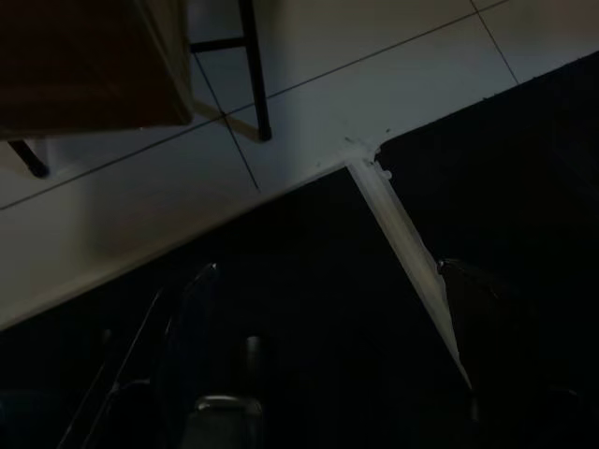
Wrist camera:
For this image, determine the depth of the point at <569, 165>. The point at <569, 165> sits about 0.786 m away.
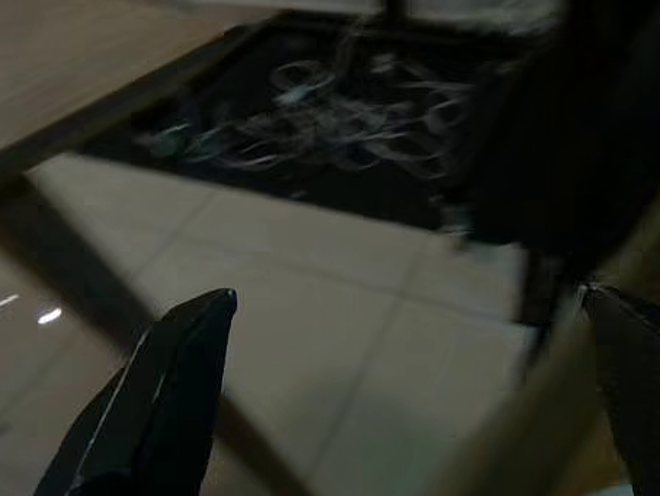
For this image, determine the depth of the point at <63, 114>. The point at <63, 114> sits about 0.341 m away.
